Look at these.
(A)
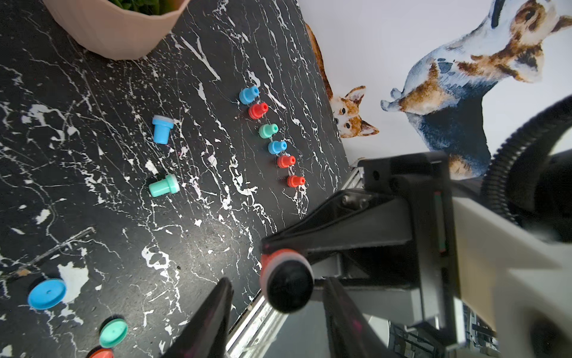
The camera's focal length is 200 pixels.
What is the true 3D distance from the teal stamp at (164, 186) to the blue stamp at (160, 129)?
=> Roughly 0.073 m.
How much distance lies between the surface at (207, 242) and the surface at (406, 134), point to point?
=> Roughly 0.574 m.
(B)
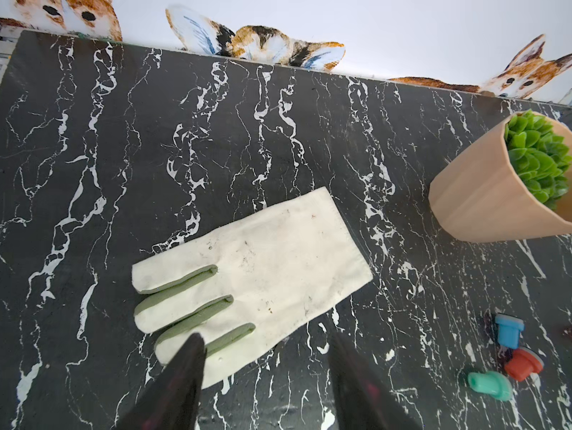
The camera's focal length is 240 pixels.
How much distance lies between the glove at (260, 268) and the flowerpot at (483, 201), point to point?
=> Roughly 0.269 m.
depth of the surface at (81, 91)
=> Roughly 0.295 m.
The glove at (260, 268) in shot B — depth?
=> Roughly 0.275 m.
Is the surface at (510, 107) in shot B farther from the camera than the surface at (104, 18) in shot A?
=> Yes.
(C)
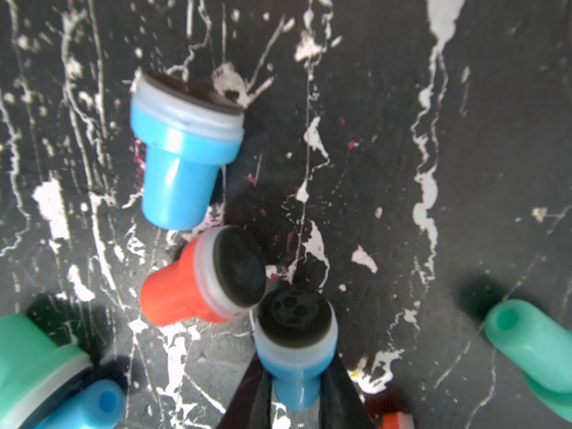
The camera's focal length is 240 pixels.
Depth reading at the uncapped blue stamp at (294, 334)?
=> Roughly 0.068 m.
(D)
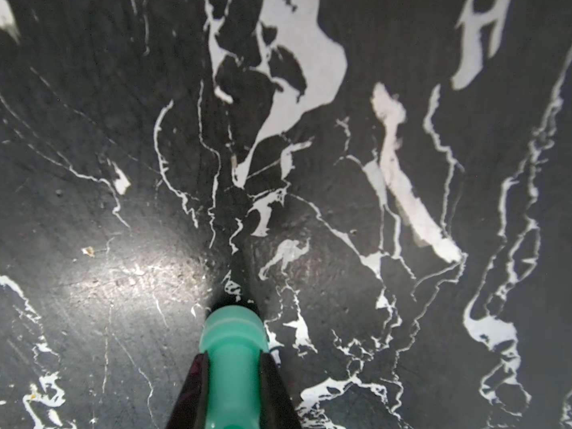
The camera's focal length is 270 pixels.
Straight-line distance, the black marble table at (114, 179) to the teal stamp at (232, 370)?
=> Roughly 0.071 m.
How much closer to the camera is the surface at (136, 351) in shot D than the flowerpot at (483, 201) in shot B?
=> 0.184 m.
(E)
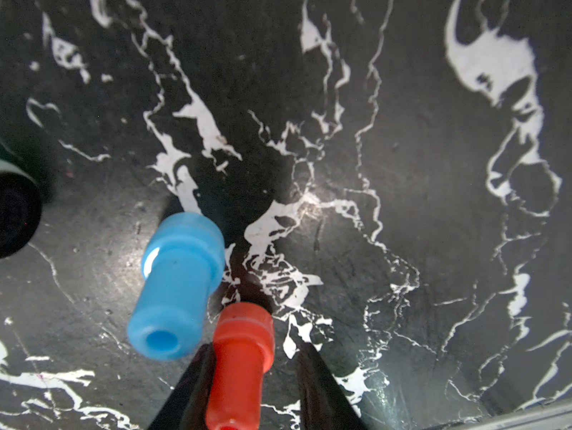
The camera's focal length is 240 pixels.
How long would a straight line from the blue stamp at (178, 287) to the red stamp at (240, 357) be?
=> Roughly 0.037 m.
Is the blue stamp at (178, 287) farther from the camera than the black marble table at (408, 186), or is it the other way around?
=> The black marble table.
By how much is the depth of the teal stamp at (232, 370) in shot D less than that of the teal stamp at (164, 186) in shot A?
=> 0.191 m.
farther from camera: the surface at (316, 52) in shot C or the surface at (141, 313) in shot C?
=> The surface at (141, 313) in shot C.
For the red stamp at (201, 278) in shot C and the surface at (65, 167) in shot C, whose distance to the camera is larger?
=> The surface at (65, 167) in shot C.
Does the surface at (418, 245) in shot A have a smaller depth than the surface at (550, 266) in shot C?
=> No.
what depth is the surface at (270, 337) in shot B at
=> Roughly 0.256 m.
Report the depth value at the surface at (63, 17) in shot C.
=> Roughly 0.074 m.
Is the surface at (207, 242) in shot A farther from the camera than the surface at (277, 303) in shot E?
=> Yes.
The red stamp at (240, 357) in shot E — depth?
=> Roughly 0.079 m.
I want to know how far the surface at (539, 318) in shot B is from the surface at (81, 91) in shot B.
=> Roughly 0.689 m.
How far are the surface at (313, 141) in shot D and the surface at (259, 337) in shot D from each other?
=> Roughly 0.067 m.
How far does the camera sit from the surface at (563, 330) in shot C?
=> Roughly 0.072 m.
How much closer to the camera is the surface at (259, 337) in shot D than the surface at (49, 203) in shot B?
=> 0.148 m.
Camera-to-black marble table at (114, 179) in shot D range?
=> Roughly 0.083 m.
